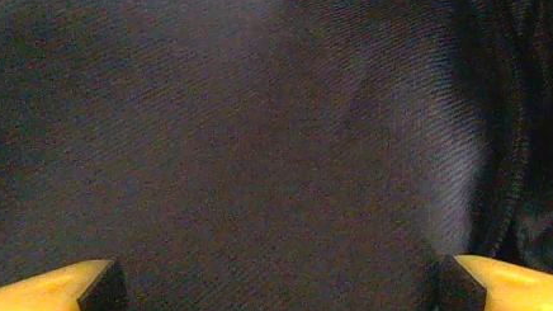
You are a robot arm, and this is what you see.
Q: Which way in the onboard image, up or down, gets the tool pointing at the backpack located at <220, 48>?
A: up
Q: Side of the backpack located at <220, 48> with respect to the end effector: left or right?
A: left
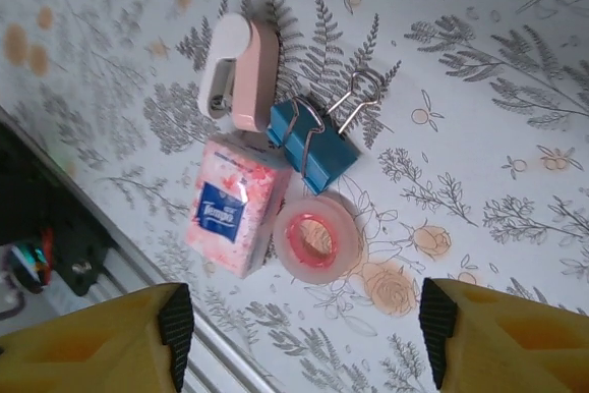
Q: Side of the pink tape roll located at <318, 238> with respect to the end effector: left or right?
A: right
